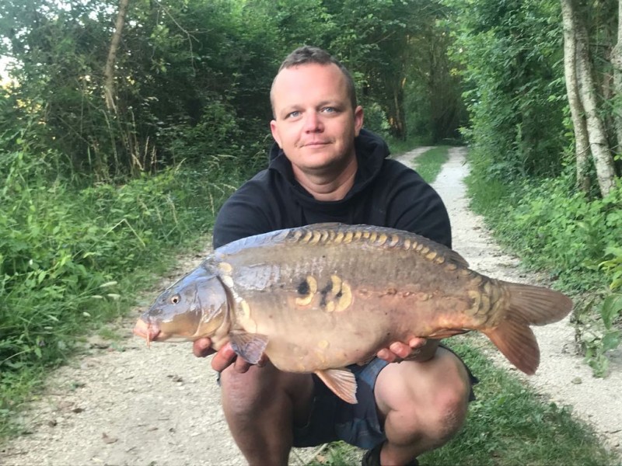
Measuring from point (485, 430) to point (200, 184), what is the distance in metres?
5.87

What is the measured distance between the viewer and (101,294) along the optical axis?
4207 mm

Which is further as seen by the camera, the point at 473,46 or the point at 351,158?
the point at 473,46

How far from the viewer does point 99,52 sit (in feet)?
26.1

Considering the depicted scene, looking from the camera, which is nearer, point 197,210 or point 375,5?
point 197,210

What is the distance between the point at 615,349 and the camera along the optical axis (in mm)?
3307

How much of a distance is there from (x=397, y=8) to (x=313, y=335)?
71.2 feet

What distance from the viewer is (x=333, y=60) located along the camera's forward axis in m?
2.24

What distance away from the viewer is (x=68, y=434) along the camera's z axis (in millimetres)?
2729

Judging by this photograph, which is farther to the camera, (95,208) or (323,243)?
(95,208)

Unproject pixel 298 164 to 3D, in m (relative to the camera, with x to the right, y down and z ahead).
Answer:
(-0.04, -0.24, 2.12)

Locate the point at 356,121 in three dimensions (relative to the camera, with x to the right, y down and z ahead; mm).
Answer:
(164, -403, 2205)

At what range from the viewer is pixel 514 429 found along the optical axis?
248 cm

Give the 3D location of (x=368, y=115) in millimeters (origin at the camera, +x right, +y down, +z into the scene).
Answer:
(1912, -3888, 20125)

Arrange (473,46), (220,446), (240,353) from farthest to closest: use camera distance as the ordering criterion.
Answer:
(473,46) > (220,446) > (240,353)

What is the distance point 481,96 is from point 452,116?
874 inches

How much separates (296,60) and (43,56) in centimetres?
627

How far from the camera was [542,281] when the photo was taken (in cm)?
463

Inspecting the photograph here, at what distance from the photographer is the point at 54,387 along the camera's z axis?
3143mm

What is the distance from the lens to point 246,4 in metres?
11.9

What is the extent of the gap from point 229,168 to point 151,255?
13.2 ft

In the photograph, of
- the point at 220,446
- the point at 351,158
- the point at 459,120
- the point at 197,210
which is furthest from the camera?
the point at 459,120

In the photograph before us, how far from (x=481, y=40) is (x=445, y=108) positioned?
22809 mm
